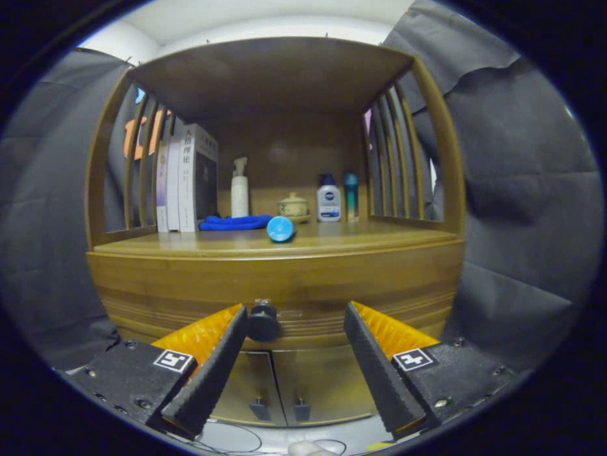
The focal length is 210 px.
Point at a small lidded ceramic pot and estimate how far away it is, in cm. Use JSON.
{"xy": [292, 205], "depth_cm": 48.6}
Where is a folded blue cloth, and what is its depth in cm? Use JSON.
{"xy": [234, 222], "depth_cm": 42.1}
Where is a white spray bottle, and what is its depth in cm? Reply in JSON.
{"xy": [240, 189], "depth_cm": 51.0}
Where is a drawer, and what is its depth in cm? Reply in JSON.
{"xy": [291, 292], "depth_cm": 20.9}
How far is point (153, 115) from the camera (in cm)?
32.7
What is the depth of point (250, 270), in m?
0.20
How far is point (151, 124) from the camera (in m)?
0.33
